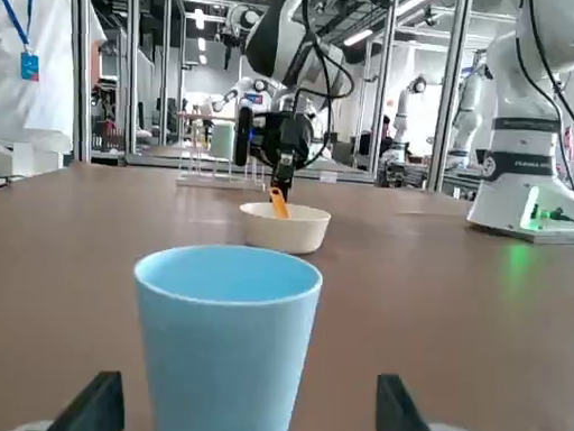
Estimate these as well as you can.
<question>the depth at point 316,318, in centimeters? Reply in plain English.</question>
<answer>Maybe 35.1 cm.</answer>
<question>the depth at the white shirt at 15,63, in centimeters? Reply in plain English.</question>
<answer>Maybe 146.0 cm.</answer>
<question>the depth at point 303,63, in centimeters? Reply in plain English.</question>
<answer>Maybe 77.9 cm.</answer>
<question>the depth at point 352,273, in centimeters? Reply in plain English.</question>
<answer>Maybe 48.5 cm.</answer>
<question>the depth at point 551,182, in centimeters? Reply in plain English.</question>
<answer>Maybe 78.5 cm.</answer>
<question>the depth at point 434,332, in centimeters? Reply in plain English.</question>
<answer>Maybe 34.6 cm.</answer>
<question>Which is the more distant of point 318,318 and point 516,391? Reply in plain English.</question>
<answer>Point 318,318 is the farther one.</answer>
